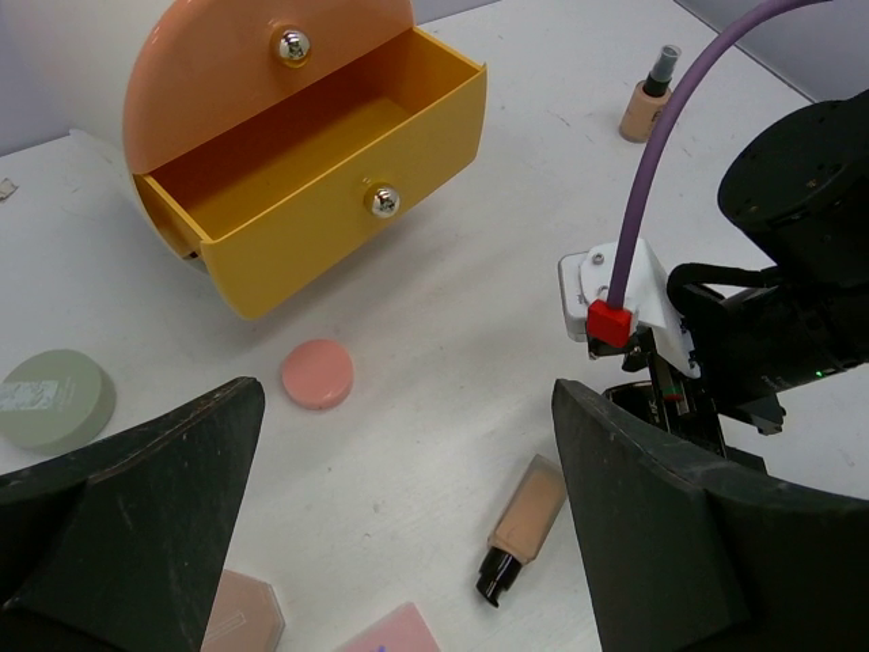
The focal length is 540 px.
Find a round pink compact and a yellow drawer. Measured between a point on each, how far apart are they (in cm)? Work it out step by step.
Round pink compact: at (318, 370), depth ≈ 41.8 cm
Yellow drawer: at (215, 200), depth ≈ 38.3 cm
Gap in the image plane ≈ 14.2 cm
Depth gap = 41.8 - 38.3 = 3.5 cm
Straight-line distance = sqrt(gap in the image plane^2 + depth gap^2) = sqrt(14.2^2 + 3.5^2) = 14.6 cm
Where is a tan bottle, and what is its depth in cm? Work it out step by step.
Pixel: (523, 529)
Opposite edges: (500, 521), (543, 545)
Apparent size = sqrt((543 - 500)^2 + (545 - 521)^2) = 49 px
Physical size ≈ 3.1 cm
Depth = focal length * physical size / apparent size = 540 * 3.1 / 49 = 34.2 cm
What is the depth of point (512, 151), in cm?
56.1
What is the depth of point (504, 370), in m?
0.439
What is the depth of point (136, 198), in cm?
31.9
